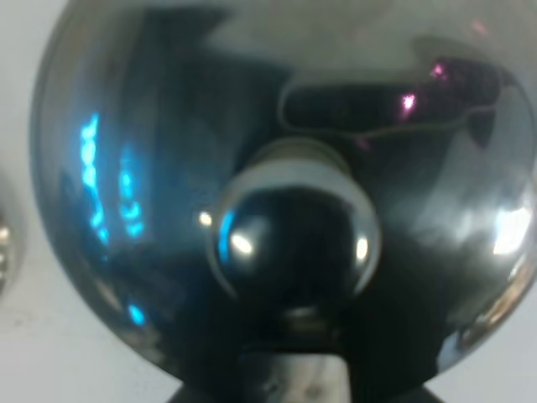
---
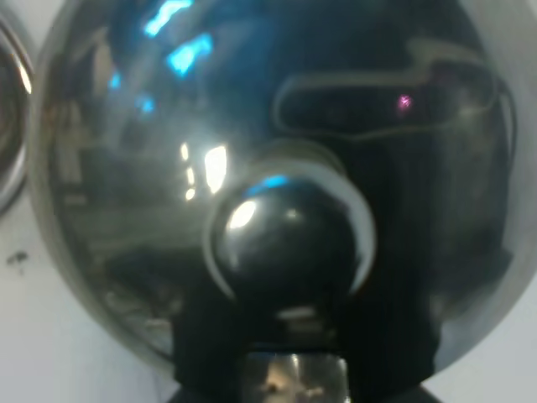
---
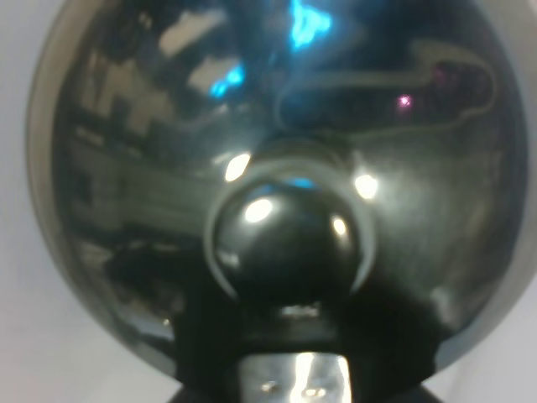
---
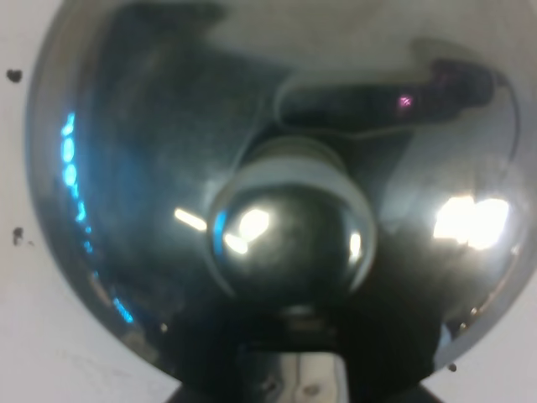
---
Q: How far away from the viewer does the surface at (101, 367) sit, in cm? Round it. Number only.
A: 19
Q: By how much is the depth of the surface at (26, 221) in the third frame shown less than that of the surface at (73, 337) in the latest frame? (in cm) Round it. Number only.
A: 3
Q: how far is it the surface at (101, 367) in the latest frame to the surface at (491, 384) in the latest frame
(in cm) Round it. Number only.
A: 14
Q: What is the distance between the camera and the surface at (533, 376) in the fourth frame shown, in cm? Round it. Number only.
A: 18
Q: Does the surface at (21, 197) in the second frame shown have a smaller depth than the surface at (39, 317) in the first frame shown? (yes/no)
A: Yes.
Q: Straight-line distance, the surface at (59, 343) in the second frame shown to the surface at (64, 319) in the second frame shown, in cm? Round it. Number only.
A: 1
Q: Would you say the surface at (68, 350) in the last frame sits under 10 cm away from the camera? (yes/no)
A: No.
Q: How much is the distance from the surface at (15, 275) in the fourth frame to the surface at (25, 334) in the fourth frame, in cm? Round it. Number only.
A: 2
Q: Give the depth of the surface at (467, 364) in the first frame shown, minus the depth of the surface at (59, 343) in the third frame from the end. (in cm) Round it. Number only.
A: 3
